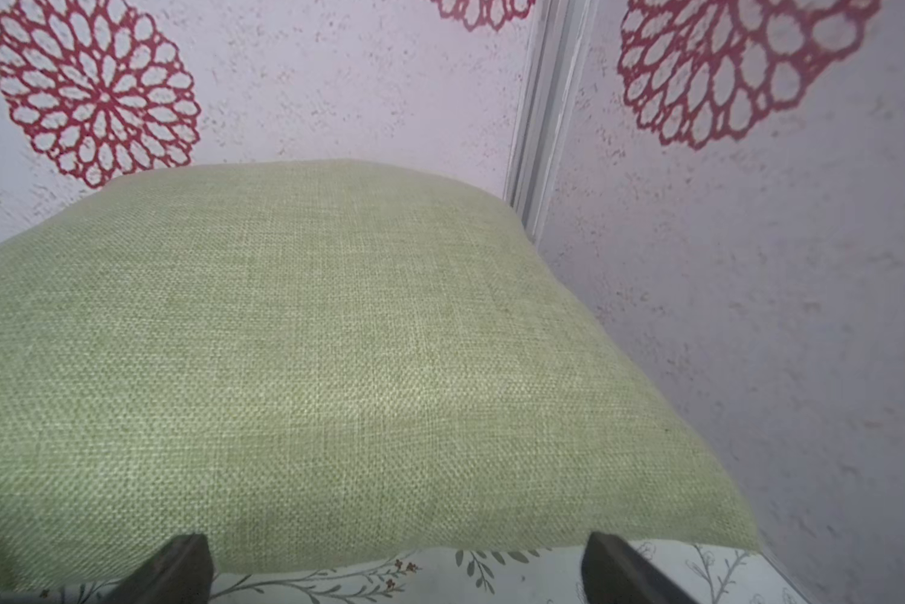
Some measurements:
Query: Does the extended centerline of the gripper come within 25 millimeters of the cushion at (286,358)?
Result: No
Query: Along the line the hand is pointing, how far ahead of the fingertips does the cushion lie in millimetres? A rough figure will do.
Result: To be level with the cushion, the gripper must still advance 74 millimeters.
